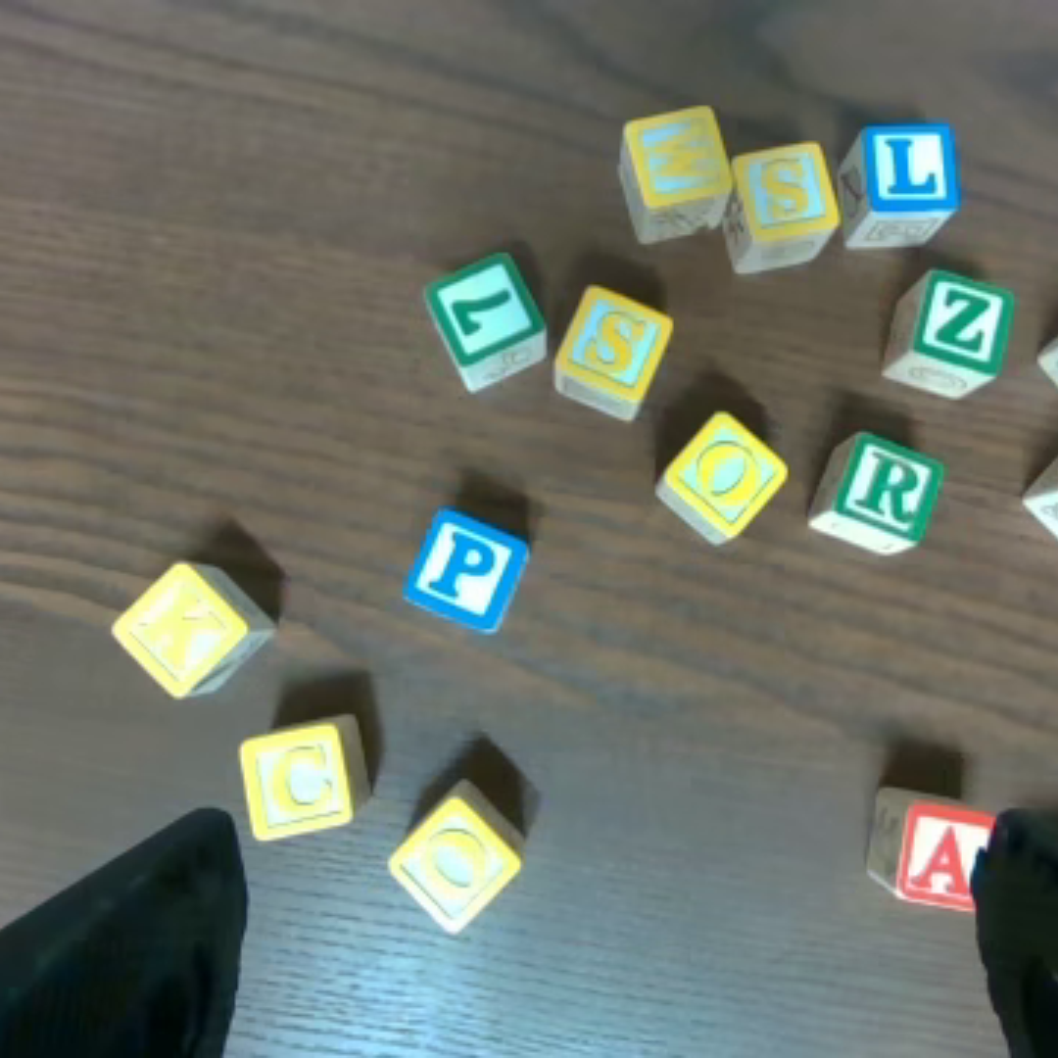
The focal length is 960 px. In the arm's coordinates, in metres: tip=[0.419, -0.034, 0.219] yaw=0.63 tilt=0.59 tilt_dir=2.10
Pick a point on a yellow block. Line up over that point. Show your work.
Yellow block: at (783, 177)
Where the gripper would land: (551, 721)
Offset right in the picture ≈ 0.071 m
Offset up in the picture ≈ 0.176 m
Picture right, in the arm's axes = (cos(yaw), sin(yaw)) = (cos(0.63), sin(0.63)) = (0.808, 0.589)
Picture up, in the arm's axes = (-sin(yaw), cos(yaw)) = (-0.589, 0.808)
Move = offset right * picture right + offset up * picture up = 0.071 * (0.808, 0.589) + 0.176 * (-0.589, 0.808) = (-0.046, 0.184) m
Goal = tip + move = (0.419, -0.034) + (-0.046, 0.184) = (0.373, 0.150) m
Length of the move = sqrt((-0.046)^2 + 0.184^2) = 0.190 m
Already lined up (within 0.02 m)? 0.190 >= 0.02, so no
